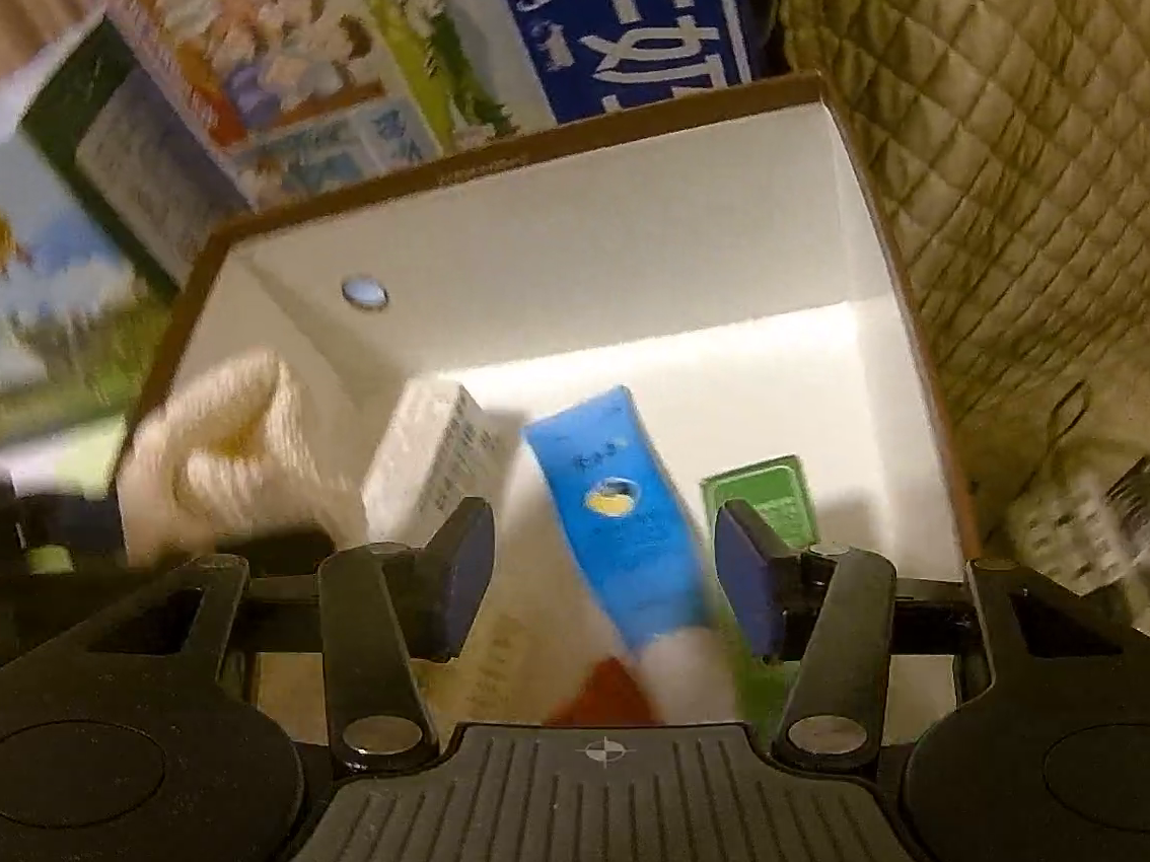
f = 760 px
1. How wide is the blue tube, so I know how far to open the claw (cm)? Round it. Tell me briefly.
The blue tube: about 4 cm.
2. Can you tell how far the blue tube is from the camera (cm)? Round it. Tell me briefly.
The depth is 27 cm.
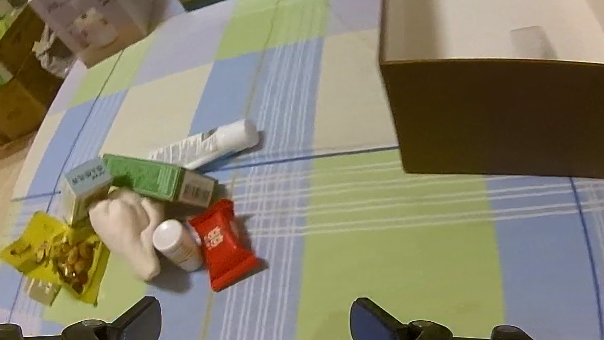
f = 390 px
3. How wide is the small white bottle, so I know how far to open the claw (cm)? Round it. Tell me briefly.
The small white bottle: about 3 cm.
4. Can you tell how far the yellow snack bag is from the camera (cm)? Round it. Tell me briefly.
The depth is 35 cm.
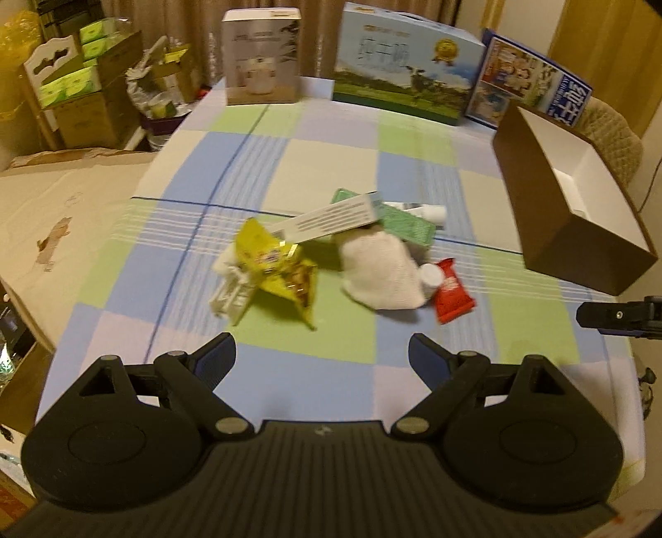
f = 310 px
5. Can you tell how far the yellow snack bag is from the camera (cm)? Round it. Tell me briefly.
The depth is 27 cm.
